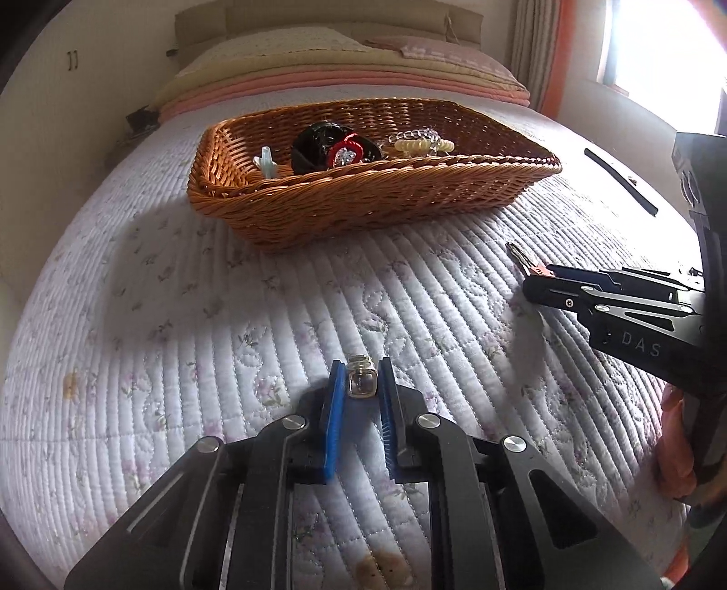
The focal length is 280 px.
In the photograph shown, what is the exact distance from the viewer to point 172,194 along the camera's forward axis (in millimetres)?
239

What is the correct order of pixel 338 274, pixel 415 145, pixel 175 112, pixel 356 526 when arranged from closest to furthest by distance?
pixel 356 526 < pixel 338 274 < pixel 415 145 < pixel 175 112

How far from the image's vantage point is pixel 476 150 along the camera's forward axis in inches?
10.34

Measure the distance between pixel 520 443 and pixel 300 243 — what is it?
15.9cm

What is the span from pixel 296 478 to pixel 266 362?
0.072m

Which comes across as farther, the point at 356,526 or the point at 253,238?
the point at 253,238

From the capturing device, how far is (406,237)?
19.0cm

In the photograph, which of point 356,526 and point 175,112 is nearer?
point 356,526

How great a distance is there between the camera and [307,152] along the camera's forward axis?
17.9 cm

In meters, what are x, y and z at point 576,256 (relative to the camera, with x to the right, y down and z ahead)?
(0.192, -0.039, 0.196)

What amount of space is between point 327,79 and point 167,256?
1014mm

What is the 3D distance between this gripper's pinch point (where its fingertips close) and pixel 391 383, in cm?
3.2

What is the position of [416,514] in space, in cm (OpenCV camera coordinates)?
(2.1, 8.5, 8.5)

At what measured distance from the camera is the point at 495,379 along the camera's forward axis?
0.125 m

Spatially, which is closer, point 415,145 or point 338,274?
point 338,274

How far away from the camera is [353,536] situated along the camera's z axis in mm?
79

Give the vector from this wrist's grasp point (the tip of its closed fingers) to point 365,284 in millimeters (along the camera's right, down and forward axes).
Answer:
(2, -44, 31)

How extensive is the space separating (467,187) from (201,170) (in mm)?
175

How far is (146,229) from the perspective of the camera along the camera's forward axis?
0.651 ft

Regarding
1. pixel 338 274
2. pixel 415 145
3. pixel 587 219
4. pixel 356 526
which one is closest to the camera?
pixel 356 526

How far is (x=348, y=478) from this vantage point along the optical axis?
0.095 metres

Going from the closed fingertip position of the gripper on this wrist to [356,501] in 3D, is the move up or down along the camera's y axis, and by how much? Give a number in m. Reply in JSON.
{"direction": "down", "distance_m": 0.044}

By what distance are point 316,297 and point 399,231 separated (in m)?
0.081

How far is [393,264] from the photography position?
171 millimetres

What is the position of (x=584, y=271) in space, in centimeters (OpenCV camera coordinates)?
(14.7, -1.9, 14.3)

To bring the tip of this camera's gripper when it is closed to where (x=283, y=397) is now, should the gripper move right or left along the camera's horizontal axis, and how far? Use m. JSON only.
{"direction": "left", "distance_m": 0.036}

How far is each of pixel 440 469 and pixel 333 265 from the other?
5.29 inches
